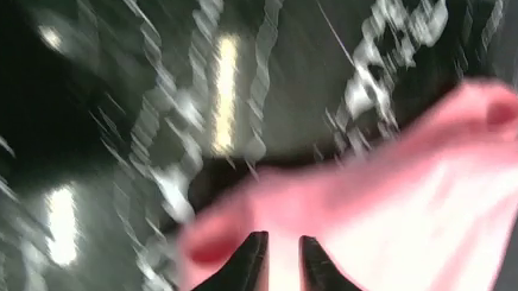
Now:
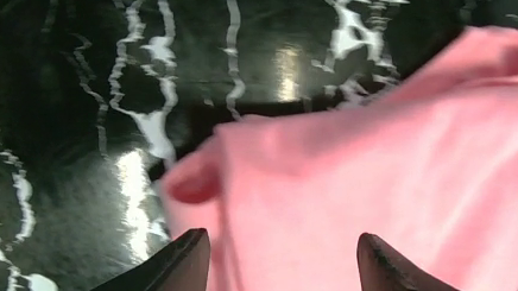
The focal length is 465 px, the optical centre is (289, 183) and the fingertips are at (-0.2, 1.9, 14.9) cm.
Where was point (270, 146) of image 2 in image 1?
[293, 207]
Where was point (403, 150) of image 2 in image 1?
[404, 203]
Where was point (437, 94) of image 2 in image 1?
[434, 148]
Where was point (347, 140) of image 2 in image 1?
[360, 196]
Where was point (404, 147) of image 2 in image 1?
[407, 201]
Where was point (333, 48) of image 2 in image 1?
[345, 102]
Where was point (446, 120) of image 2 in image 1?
[441, 175]
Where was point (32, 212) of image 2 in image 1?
[41, 280]
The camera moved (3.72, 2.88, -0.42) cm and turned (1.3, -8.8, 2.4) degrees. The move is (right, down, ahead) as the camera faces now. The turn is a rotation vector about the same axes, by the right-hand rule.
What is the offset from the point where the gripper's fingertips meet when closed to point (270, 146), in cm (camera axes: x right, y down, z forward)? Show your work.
In image 1: (293, 207)
Lens distortion: small
With the camera's turn undone = (293, 207) rotated by (-1.3, 8.8, -2.4) degrees = (366, 216)
Disparity in x = 366 - 270 = 96 px
Pixels from centre = 366 - 289 = 77 px
Depth = (focal length × move right - pixels from centre × move ahead) / disparity = (465 × 3.72 - 77 × (-0.42)) / 96 = (1729.8 - (-32.34)) / 96 = 1762.14 / 96 = 18.4 cm
Right of the camera = (x - centre x) × depth / focal length = (270 - 289) × 18.4 / 465 = -0.8 cm
Down from the camera = (y - centre y) × depth / focal length = (146 - 183) × 18.4 / 465 = -1.5 cm
Offset = (right, down, depth) - fingertips = (-0.8, -1.5, 18.4) - (-0.2, 1.9, 14.9) = (-0.6, -3.4, 3.5) cm
Between the fingers? no
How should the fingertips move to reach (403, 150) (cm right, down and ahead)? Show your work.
In image 1: (404, 203)
Lens distortion: small
With the camera's turn undone = (404, 203) rotated by (-1.3, 8.8, -2.4) degrees = (485, 208)
Disparity in x = 485 - 403 = 82 px
Pixels from centre = 485 - 289 = 196 px
Depth = (focal length × move right - pixels from centre × move ahead) / disparity = (465 × 3.72 - 196 × (-0.42)) / 82 = (1729.8 - (-82.32)) / 82 = 1812.12 / 82 = 22.1 cm
Right of the camera = (x - centre x) × depth / focal length = (403 - 289) × 22.1 / 465 = 5.4 cm
Down from the camera = (y - centre y) × depth / focal length = (150 - 183) × 22.1 / 465 = -1.6 cm
Offset = (right, down, depth) - fingertips = (5.4, -1.6, 22.1) - (-0.2, 1.9, 14.9) = (5.6, -3.5, 7.2) cm
Between the fingers? no
